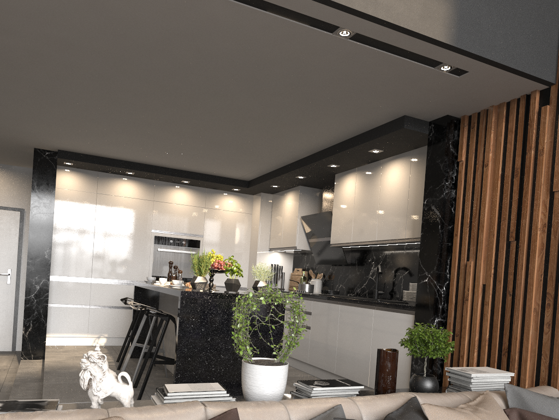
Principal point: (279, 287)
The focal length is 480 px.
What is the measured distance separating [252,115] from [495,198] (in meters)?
2.03

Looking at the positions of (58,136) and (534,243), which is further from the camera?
(58,136)

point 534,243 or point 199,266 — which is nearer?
point 534,243

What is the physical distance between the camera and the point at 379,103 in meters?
3.56

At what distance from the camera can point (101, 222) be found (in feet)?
20.8

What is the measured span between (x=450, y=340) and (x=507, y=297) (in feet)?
1.96

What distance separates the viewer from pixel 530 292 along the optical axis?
3.10 m

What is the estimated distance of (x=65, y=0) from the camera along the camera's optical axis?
2475 millimetres

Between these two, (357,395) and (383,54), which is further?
(383,54)

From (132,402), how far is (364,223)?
3.52 m

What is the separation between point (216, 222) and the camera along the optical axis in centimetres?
702

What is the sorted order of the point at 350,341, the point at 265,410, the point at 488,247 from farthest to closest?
the point at 350,341, the point at 488,247, the point at 265,410

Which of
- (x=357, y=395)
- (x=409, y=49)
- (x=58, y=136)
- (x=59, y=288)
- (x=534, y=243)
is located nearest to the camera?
(x=357, y=395)

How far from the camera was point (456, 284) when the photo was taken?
12.1 ft

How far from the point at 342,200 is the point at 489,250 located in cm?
222

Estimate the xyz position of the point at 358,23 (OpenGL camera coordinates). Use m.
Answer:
(0.41, 1.38, -2.50)

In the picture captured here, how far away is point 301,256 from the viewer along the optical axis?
7025 millimetres

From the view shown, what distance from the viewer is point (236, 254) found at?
7.18 meters

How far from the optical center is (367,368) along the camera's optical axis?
4.45m

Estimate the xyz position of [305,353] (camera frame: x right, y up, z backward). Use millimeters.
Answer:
(300, -759, -5534)

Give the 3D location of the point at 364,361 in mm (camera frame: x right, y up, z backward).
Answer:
(804, -694, -4497)

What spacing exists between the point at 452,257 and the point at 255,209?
156 inches

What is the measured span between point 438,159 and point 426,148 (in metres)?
0.47
